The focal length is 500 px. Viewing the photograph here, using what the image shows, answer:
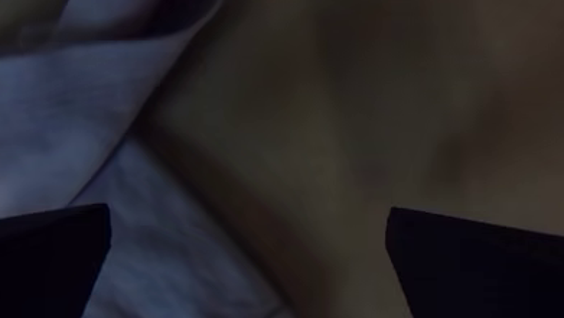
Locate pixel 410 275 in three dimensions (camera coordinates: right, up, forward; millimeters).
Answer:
(28, -26, 105)

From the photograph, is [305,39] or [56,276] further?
[305,39]

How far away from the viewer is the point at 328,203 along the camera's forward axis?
133 millimetres

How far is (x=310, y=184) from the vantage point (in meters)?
0.134

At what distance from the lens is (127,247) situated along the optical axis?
0.135 meters

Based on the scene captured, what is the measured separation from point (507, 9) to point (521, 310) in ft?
0.302

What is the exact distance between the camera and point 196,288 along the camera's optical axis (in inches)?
5.16

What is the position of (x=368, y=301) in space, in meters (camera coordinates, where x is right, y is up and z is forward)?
(0.024, -0.039, 0.131)

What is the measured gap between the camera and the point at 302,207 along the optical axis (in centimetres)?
13.4

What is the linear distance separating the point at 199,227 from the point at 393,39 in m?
0.074

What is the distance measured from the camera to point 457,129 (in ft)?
0.422

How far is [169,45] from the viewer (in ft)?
0.414

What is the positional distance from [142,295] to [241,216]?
0.037 metres

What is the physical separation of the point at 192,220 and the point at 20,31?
0.090 meters

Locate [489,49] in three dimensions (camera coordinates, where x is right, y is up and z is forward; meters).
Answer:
(0.058, 0.029, 0.128)

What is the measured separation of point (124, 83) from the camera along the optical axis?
126 mm

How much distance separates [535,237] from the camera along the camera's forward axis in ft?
0.240

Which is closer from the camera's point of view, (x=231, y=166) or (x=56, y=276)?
(x=56, y=276)

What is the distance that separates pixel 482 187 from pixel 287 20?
7.1 centimetres

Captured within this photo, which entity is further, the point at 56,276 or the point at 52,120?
the point at 52,120
